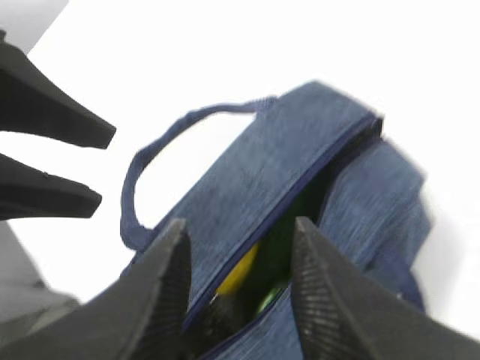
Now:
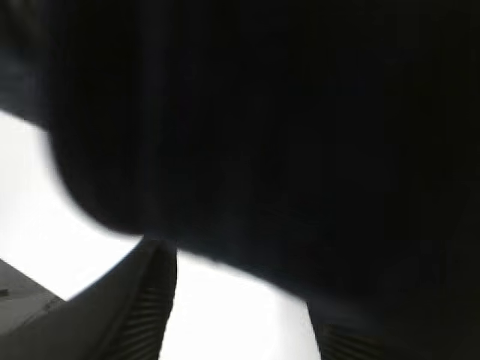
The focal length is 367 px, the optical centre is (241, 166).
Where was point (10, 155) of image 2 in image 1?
[98, 231]
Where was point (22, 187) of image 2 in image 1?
[100, 252]
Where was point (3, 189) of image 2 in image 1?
[89, 249]
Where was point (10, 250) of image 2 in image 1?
[83, 285]
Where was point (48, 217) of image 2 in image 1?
[109, 276]
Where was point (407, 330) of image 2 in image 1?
on the gripper
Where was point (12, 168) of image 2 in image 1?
[97, 239]
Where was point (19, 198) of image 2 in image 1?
[96, 258]
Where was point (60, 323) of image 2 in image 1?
on the gripper
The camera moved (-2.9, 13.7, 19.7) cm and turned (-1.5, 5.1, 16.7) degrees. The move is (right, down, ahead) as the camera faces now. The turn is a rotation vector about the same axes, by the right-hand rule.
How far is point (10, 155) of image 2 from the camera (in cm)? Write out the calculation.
Same point in image 1: (98, 231)
Lens distortion: small
With the camera's turn undone = (98, 231) rotated by (1.5, -5.1, -16.7) degrees = (85, 268)
Shift in y = 268 - 155 = 113 px
Pixels from centre = 268 - 166 = 102 px
Depth = (focal length * move down - pixels from centre * move ahead) / shift = (367 * 13.7 - 102 * 19.7) / 113 = (5027.9 - 2009.4) / 113 = 3018.5 / 113 = 26.7 cm
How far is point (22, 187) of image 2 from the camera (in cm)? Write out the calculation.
Same point in image 1: (100, 252)
Lens distortion: small
With the camera's turn undone = (100, 252) rotated by (1.5, -5.1, -16.7) degrees = (93, 288)
Shift in y = 288 - 187 = 101 px
Pixels from centre = 288 - 166 = 122 px
Depth = (focal length * move down - pixels from centre * move ahead) / shift = (367 * 13.7 - 122 * 19.7) / 101 = (5027.9 - 2403.4) / 101 = 2624.5 / 101 = 26.0 cm
